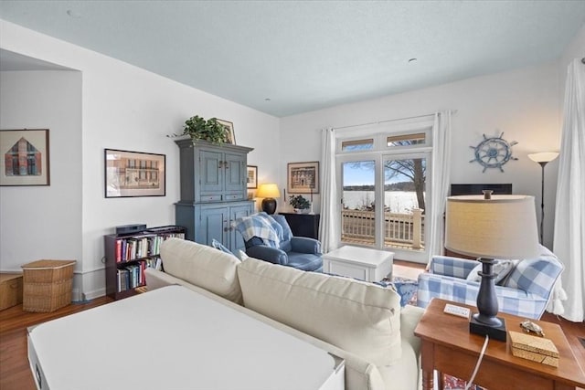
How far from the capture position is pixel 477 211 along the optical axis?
107cm

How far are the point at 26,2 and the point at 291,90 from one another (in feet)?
9.66

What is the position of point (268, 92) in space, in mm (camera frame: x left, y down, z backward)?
(390, -1649, -4207)

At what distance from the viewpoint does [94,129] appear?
2.97m

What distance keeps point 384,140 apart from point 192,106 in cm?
323

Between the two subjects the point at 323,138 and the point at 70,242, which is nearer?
the point at 70,242

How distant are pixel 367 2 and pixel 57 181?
11.9ft

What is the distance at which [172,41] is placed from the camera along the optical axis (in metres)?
2.75

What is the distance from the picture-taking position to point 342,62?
3205 mm

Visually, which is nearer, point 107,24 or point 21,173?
point 107,24

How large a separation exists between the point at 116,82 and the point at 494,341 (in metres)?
4.09

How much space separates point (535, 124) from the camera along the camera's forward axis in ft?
11.0

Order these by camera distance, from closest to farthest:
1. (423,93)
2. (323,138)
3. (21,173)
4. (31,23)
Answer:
(31,23), (21,173), (423,93), (323,138)

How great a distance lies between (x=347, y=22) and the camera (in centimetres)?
243

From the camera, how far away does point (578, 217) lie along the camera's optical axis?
2484mm

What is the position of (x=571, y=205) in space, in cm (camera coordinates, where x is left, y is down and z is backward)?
(-271, 11, -254)

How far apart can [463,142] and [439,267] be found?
229cm

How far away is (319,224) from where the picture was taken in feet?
16.7

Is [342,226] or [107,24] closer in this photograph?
[107,24]

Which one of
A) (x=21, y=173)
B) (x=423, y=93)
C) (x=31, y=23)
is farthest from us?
(x=423, y=93)

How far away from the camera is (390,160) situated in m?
4.55

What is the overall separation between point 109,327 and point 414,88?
4564mm

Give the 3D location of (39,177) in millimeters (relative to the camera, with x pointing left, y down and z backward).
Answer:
(2822, -194, -2916)
